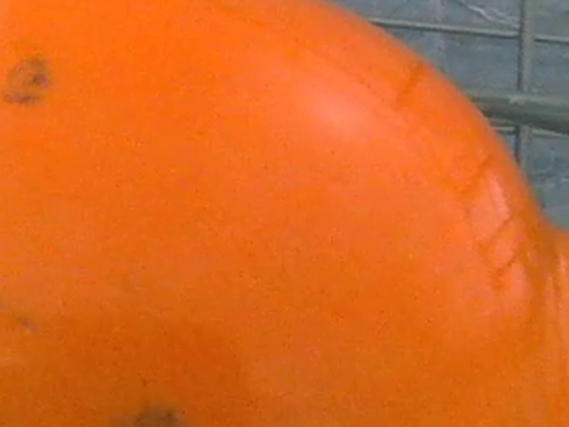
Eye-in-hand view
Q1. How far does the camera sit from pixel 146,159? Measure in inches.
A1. About 2.4 in from the camera.

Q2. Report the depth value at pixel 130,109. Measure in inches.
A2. Close to 2.5 in.

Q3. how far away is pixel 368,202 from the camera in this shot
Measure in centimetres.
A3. Approximately 6.5 cm.

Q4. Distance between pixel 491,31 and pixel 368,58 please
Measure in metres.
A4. approx 0.221 m

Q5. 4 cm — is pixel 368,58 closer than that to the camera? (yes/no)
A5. no

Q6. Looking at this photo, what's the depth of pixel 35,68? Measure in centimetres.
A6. 6.3 cm from the camera.

